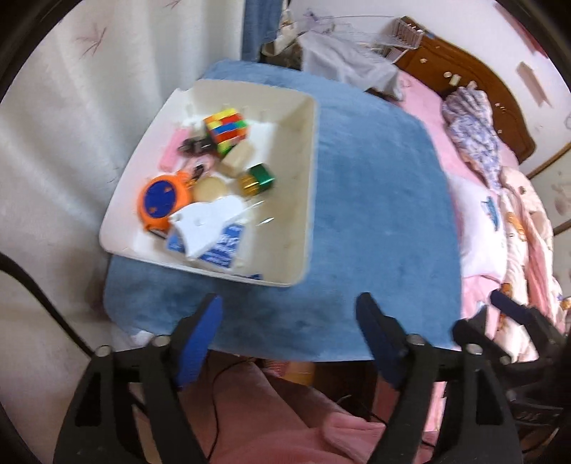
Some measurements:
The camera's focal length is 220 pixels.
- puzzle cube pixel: (x=226, y=130)
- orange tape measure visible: YES
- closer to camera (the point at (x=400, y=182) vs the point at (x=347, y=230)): The point at (x=347, y=230)
